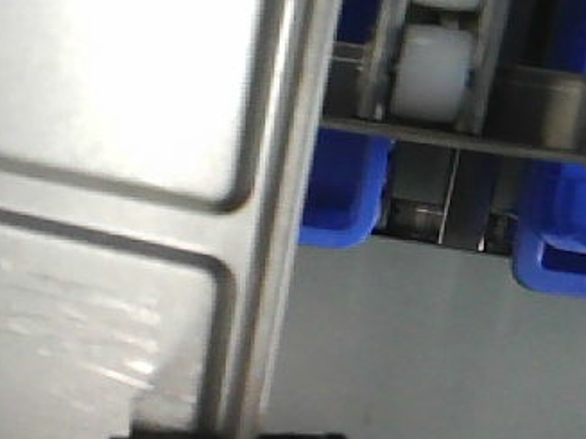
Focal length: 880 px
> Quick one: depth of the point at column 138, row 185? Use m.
Approximately 0.120 metres
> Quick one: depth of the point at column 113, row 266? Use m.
Approximately 0.121 metres
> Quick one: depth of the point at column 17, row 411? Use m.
Approximately 0.126 metres
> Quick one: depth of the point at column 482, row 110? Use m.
Approximately 0.275 metres
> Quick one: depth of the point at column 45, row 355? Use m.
Approximately 0.124 metres
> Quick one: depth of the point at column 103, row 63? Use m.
Approximately 0.119 metres
